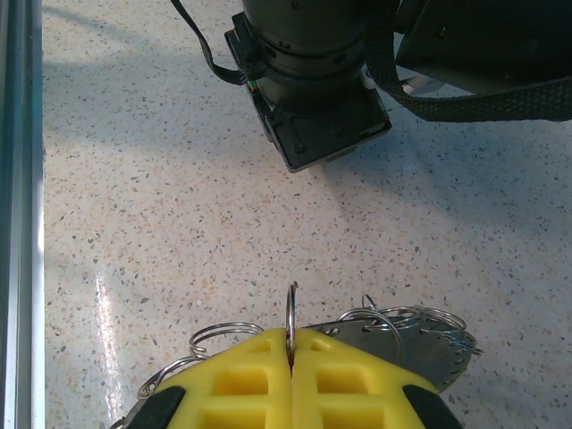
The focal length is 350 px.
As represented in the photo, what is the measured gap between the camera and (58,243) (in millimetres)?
248

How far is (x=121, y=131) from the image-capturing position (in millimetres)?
297

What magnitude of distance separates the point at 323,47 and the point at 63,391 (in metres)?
0.23

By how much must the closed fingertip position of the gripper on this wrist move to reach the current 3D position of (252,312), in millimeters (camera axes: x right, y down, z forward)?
(-24, 27, 136)

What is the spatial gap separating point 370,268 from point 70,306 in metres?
0.20

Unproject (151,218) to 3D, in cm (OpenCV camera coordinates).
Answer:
(-10.1, 0.0, 25.9)

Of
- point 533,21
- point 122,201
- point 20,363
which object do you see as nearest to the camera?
point 533,21

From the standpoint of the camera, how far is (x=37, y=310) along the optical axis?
22.6cm

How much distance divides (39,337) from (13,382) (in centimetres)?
2.7

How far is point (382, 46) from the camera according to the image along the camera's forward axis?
10.7cm

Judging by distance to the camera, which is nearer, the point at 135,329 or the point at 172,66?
the point at 135,329

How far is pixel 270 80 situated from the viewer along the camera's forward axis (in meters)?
0.16

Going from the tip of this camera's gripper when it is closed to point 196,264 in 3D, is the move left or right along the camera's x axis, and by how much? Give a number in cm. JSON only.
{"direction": "left", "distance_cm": 6.5}

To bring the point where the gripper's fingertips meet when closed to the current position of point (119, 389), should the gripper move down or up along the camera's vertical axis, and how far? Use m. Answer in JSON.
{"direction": "down", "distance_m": 0.067}

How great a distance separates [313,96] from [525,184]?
21.8 centimetres

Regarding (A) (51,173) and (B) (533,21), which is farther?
(A) (51,173)

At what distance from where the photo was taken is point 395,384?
0.207ft

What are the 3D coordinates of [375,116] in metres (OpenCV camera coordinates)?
(0.049, -0.056, 0.193)

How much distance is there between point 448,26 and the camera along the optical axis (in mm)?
94

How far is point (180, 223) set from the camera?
0.845 feet

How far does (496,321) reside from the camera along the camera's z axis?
0.23m

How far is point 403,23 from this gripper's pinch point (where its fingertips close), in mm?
95

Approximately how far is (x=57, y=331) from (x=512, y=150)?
0.37m

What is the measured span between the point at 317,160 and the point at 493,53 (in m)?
0.11

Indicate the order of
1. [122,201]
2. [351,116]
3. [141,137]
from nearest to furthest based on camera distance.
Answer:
[351,116] < [122,201] < [141,137]

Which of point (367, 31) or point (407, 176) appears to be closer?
point (367, 31)

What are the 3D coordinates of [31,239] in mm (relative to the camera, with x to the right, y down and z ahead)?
(-186, 16, 251)
